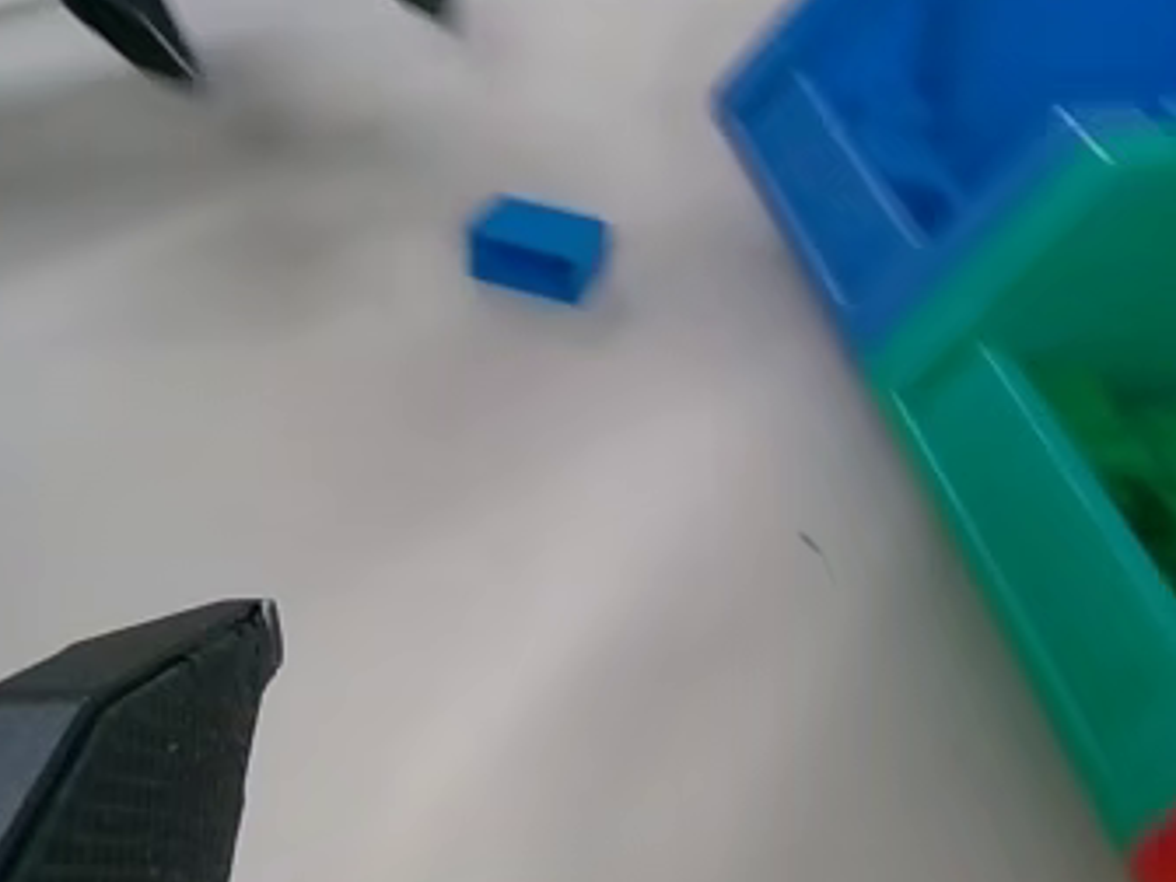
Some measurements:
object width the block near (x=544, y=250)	2.2 centimeters
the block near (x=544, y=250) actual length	3.3 centimeters
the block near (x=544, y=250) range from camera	33.4 centimeters
